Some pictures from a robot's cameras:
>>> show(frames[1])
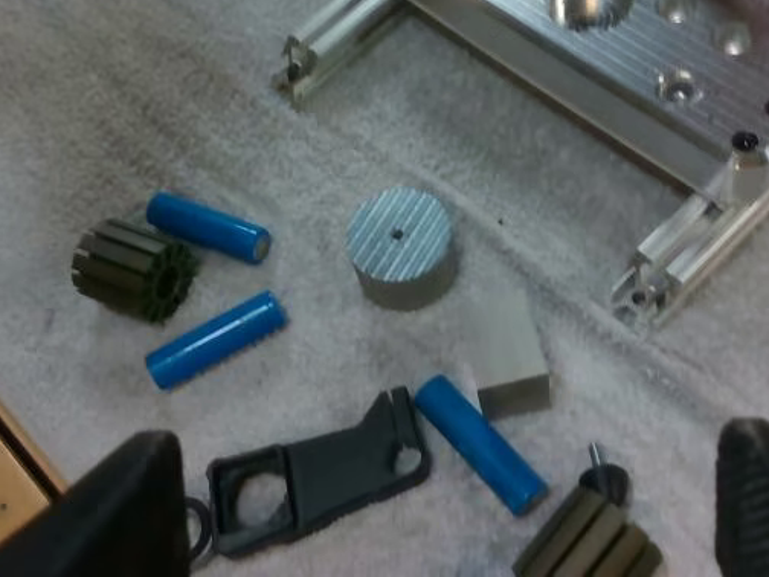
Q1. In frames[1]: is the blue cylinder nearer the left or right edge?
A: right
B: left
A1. A

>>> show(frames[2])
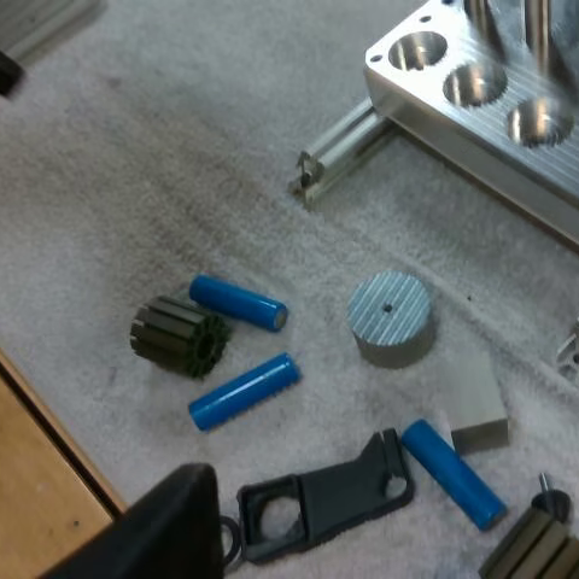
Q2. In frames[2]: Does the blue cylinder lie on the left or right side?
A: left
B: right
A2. B

